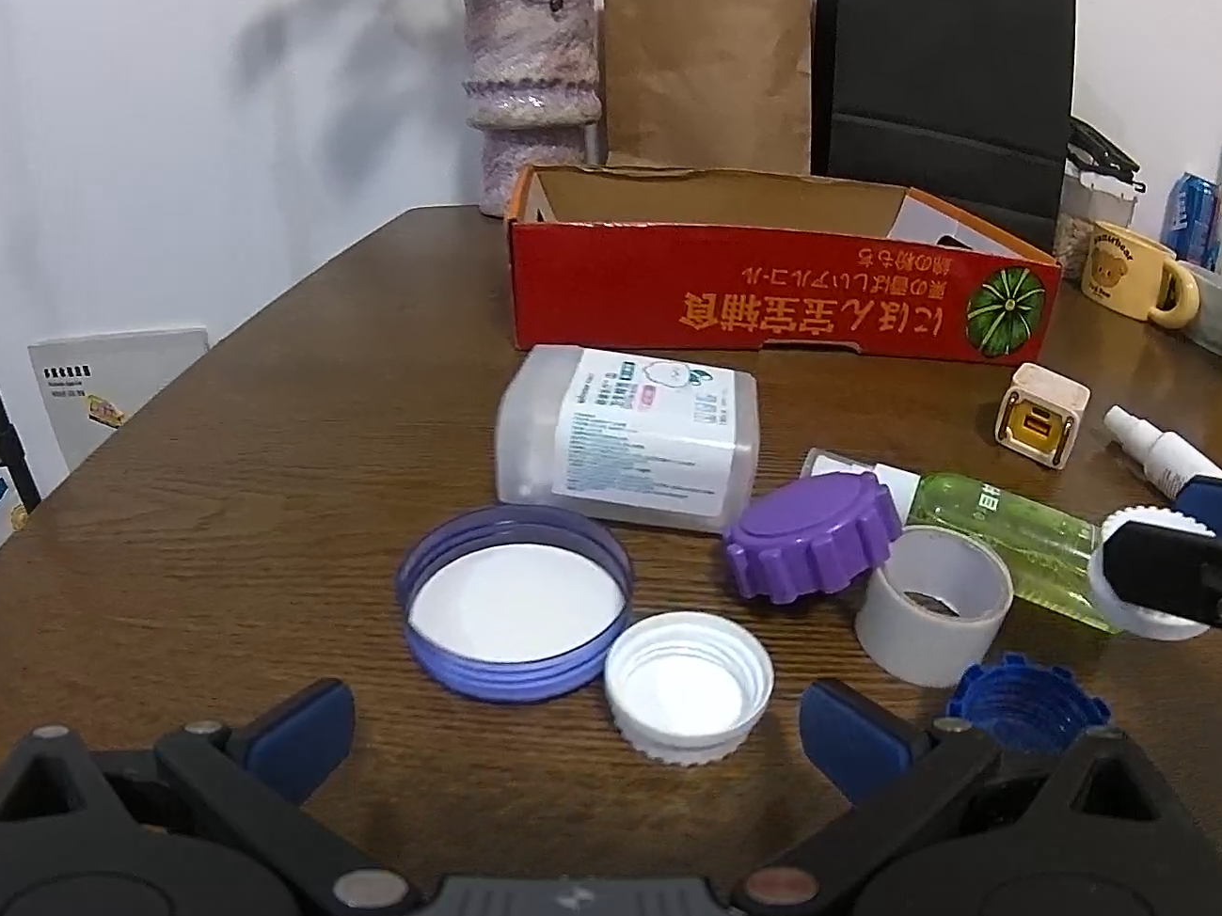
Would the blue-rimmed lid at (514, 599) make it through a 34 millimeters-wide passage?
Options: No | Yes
No
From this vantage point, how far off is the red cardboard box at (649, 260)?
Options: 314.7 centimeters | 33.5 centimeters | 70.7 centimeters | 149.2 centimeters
33.5 centimeters
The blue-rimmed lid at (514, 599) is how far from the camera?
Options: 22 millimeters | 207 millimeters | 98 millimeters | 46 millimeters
207 millimeters
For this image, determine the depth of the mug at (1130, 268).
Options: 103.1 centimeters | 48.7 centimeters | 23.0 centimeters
48.7 centimeters
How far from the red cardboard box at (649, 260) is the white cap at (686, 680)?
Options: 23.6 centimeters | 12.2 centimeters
23.6 centimeters
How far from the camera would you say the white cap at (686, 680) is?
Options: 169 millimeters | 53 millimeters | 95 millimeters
169 millimeters
